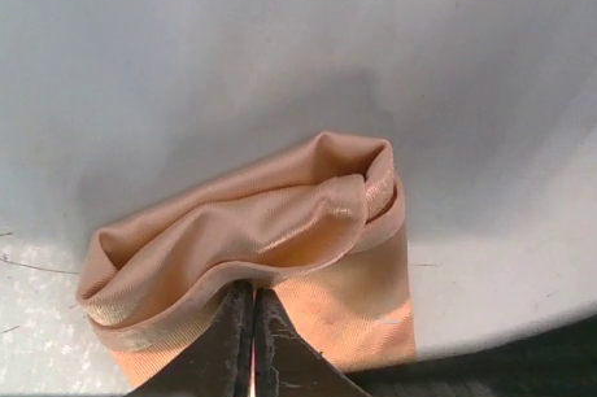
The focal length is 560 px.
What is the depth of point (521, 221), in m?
0.209
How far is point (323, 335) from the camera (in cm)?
16.4
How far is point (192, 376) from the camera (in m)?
0.086
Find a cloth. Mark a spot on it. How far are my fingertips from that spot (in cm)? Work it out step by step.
Where the fingertips would meet: at (255, 298), depth ≈ 14.9 cm
Cloth: at (291, 226), depth ≈ 12.6 cm
Ahead = object depth - fingertip depth = 12.6 - 14.9 = -2.3 cm
Right of the fingertips ≈ 0.8 cm
Down from the fingertips ≈ -1.9 cm
Total distance = √(ahead² + right² + down²) = √((-2.3)² + 0.8² + (-1.9)²) = 3.1 cm
